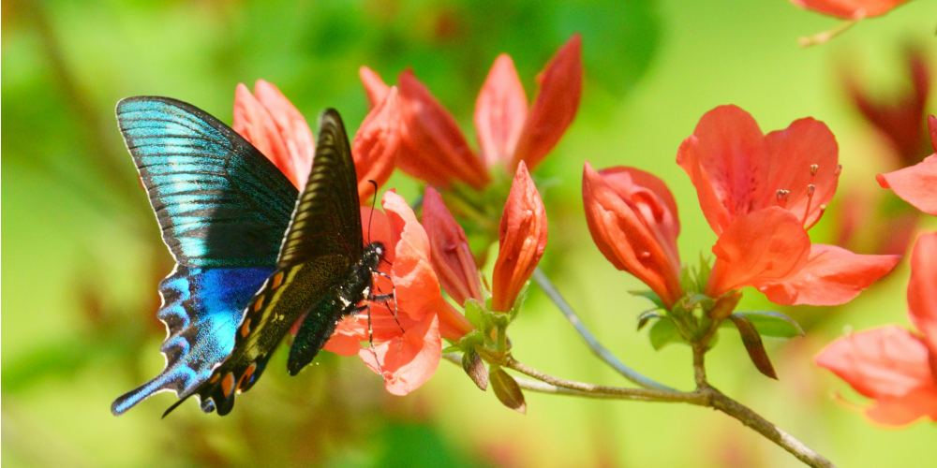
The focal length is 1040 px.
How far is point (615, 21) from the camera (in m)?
0.320
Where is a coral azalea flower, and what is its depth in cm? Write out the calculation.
Location: (772, 209)
Edges: (710, 111), (834, 304)
Apparent span = sqrt((834 - 710)^2 + (304 - 111)^2) = 229 px
True span: about 5.0 cm
Distance from the camera = focal length * true span / apparent span = 1040 * 5.0 / 229 = 22.7 cm
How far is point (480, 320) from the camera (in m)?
0.235
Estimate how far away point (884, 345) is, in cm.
21.6
